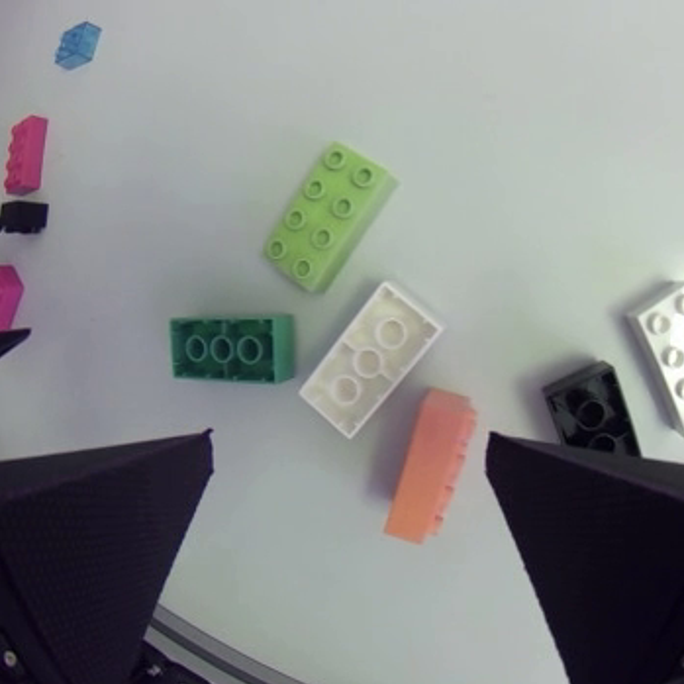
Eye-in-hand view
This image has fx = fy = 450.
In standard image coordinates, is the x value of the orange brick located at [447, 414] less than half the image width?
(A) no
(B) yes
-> (A) no
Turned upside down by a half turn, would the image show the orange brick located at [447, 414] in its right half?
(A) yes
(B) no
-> (B) no
